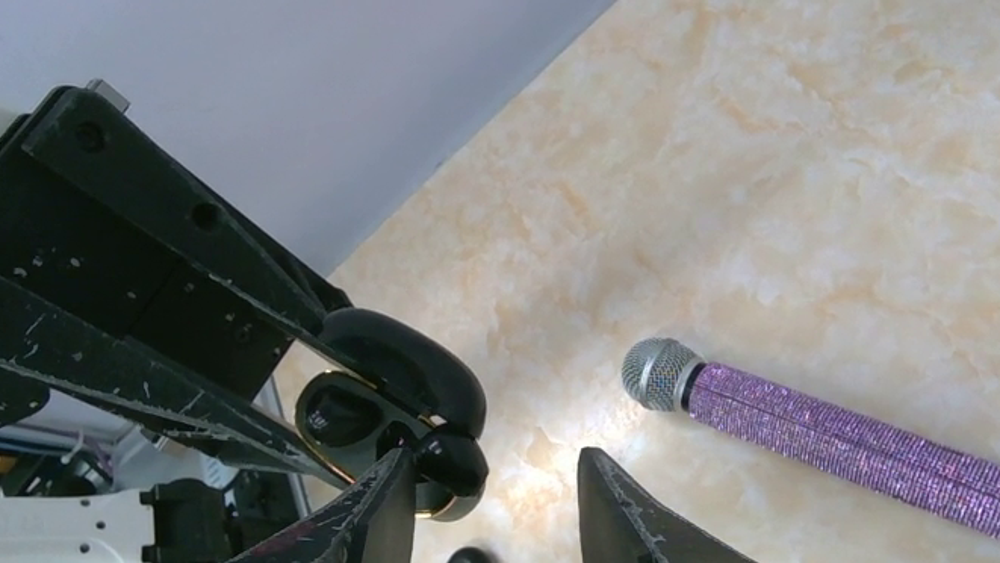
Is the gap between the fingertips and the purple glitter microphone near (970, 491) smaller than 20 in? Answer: Yes
